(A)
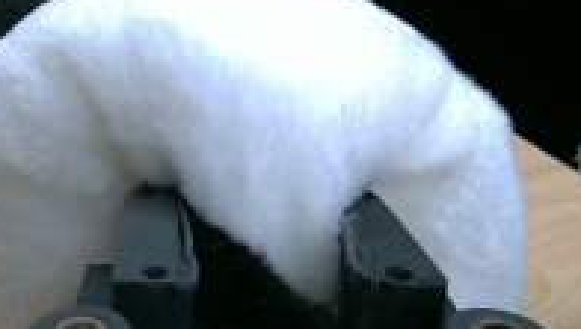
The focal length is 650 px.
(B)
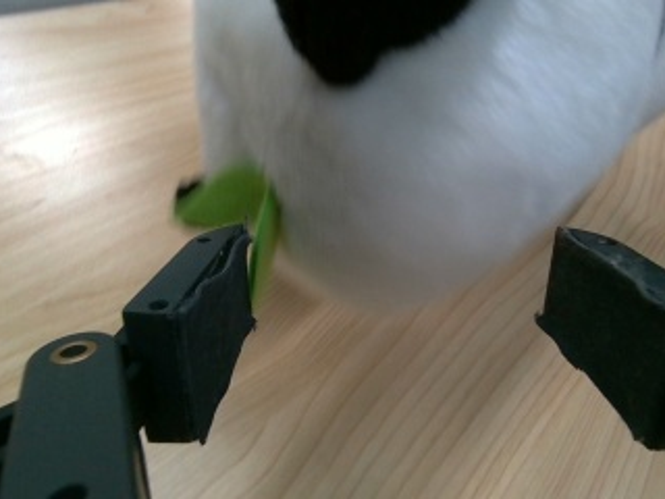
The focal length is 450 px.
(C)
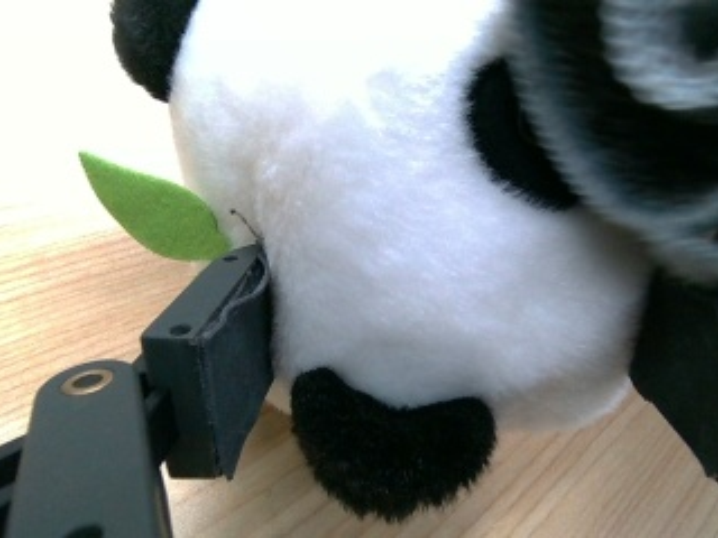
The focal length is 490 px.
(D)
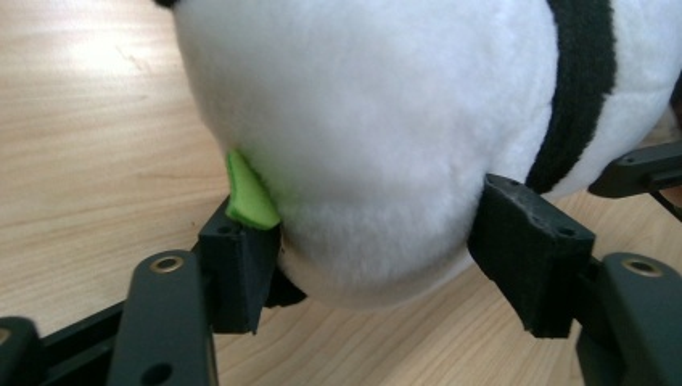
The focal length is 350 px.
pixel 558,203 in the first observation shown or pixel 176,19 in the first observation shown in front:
pixel 176,19 in the first observation shown
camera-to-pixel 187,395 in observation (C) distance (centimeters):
7
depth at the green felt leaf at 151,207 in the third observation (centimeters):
11
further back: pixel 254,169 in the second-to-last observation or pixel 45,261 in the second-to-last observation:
pixel 45,261 in the second-to-last observation
